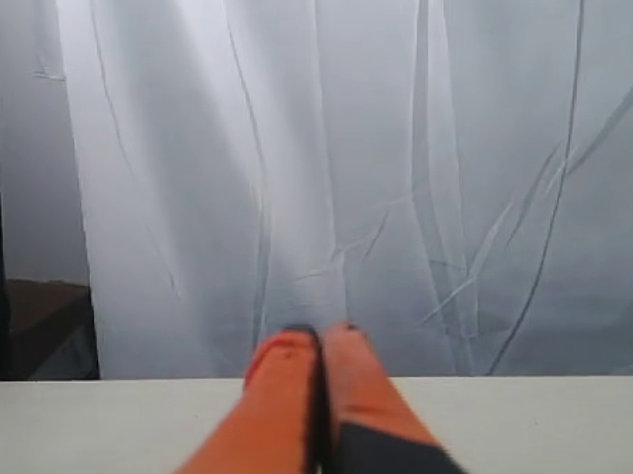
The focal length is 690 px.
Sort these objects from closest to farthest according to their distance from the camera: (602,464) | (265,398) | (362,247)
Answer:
(265,398), (602,464), (362,247)

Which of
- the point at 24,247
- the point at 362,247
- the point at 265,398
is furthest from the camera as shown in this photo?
the point at 24,247

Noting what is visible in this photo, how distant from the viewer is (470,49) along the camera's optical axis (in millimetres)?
775

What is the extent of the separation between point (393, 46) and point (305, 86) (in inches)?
4.39

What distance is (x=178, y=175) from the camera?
2.746 feet

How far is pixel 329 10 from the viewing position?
30.53 inches

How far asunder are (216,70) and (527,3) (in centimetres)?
36.1

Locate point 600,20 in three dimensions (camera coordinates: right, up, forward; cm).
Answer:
(31.4, 24.0, 75.6)

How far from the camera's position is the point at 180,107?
2.681 feet

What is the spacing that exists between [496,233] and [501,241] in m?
0.01

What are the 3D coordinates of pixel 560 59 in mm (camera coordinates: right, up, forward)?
(275, 200, 770)

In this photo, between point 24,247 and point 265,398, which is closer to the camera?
point 265,398

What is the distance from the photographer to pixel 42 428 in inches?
26.04

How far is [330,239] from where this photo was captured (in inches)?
33.09

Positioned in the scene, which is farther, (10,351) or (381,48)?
(10,351)

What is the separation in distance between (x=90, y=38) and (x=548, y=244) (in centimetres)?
59.1

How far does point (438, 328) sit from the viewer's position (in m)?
0.86

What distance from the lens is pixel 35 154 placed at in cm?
93.9

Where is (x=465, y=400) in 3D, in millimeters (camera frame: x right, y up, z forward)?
(142, -155, 675)

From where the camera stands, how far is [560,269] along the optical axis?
32.48 inches

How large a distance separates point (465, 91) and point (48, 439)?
1.835ft

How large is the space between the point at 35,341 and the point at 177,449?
404mm
